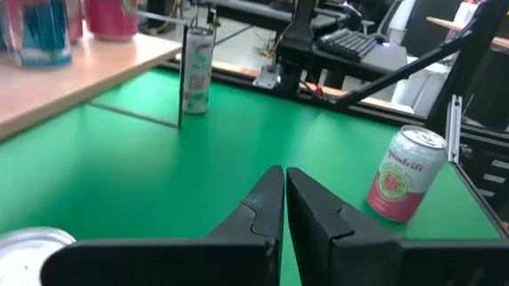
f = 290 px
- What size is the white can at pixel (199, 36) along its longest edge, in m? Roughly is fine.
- 0.16 m
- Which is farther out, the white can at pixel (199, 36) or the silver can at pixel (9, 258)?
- The white can
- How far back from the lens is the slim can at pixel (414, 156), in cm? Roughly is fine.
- 34 cm
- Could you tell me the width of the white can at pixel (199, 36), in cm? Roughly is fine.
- 5 cm
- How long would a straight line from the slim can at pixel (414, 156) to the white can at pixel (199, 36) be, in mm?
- 371 mm
